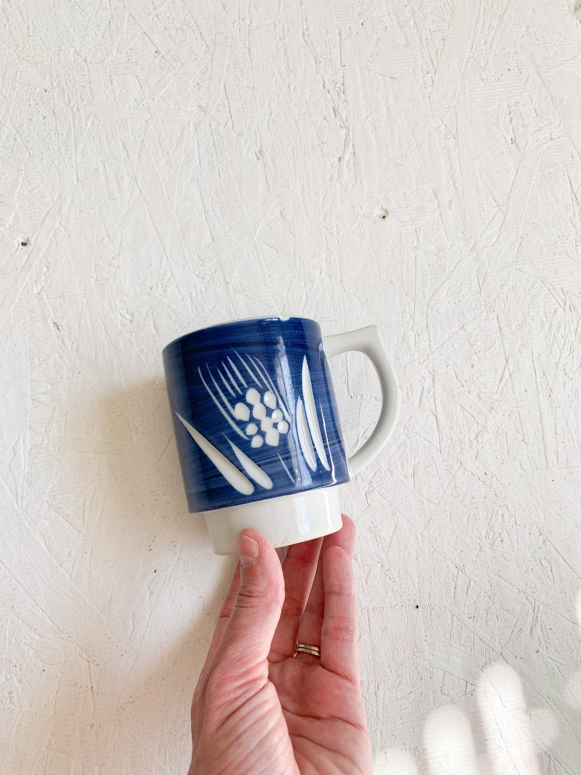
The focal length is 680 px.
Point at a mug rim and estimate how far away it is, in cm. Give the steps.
Pixel: (235, 322)
Endpoints: (163, 347), (315, 321)
Span in pixels = sqrt((315 - 163)^2 + (347 - 321)^2) = 154 px
Real span: about 6.5 cm
Depth = focal length * real span / span in pixels = 680 * 6.5 / 154 = 28.7 cm
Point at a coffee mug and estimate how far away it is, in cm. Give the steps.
Pixel: (267, 426)
Endpoints: (272, 317), (274, 545)
Span in pixels = sqrt((274 - 272)^2 + (545 - 317)^2) = 228 px
Real span: about 9.5 cm
Depth = focal length * real span / span in pixels = 680 * 9.5 / 228 = 28.3 cm
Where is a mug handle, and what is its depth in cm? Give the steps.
Pixel: (386, 383)
Endpoints: (362, 329), (379, 451)
Span in pixels = sqrt((379 - 362)^2 + (451 - 329)^2) = 123 px
Real span: about 5.6 cm
Depth = focal length * real span / span in pixels = 680 * 5.6 / 123 = 31.0 cm
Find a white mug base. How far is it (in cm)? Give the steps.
Pixel: (277, 519)
Endpoints: (209, 530), (339, 508)
Span in pixels = sqrt((339 - 209)^2 + (530 - 508)^2) = 132 px
Real span: about 5.6 cm
Depth = focal length * real span / span in pixels = 680 * 5.6 / 132 = 28.8 cm
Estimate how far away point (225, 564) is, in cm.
34.5
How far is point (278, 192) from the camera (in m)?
0.353
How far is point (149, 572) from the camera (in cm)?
34.0
